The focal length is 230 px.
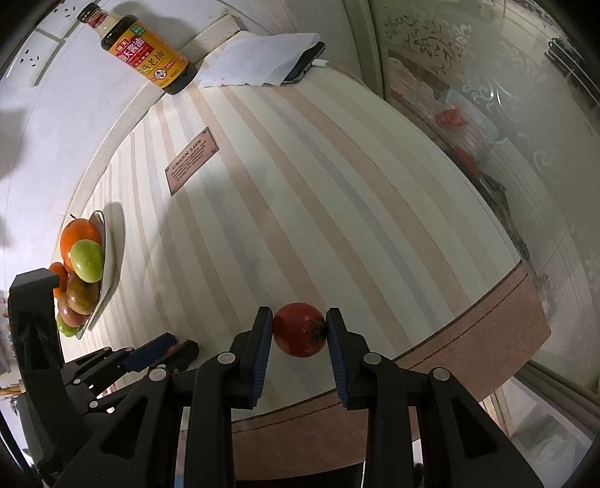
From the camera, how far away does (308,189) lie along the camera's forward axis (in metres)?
0.165

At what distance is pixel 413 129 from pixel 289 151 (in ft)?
0.332

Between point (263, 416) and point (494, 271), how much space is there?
0.680ft

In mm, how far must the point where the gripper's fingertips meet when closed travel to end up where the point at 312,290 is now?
31

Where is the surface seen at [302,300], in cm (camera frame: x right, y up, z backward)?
(0.3, -3.1, -15.7)

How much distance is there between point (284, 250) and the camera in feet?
0.544

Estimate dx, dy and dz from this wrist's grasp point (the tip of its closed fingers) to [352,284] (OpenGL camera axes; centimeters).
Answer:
(3.4, 1.7, -1.8)

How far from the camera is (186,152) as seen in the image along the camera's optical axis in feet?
0.718

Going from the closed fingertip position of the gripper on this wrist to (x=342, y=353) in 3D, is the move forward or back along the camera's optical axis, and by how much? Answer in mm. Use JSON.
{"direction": "back", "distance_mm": 47}

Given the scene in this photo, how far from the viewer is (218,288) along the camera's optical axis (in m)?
0.182

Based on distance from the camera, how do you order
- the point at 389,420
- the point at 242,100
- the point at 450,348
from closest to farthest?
the point at 389,420
the point at 450,348
the point at 242,100

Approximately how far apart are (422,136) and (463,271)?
0.102 metres

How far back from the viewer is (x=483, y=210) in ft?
0.398

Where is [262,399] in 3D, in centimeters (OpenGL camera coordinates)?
(-2.9, -11.6, -15.9)

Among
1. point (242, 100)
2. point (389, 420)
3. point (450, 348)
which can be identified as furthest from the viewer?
point (242, 100)

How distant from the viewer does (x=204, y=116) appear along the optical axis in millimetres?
219

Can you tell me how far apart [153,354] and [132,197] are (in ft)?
0.711

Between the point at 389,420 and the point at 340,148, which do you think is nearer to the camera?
the point at 389,420

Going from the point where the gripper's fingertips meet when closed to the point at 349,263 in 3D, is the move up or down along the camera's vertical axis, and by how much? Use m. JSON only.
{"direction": "up", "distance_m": 0.031}

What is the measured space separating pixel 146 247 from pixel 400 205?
0.257m

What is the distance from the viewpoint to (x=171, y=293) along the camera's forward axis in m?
0.201

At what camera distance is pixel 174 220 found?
0.689 ft

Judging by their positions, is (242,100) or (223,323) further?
(242,100)

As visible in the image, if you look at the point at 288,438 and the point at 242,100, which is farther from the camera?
the point at 242,100

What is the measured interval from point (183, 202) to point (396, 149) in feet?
0.649

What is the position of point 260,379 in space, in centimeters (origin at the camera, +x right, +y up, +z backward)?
(-1.4, -4.6, -7.7)

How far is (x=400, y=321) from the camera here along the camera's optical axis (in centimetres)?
13.4
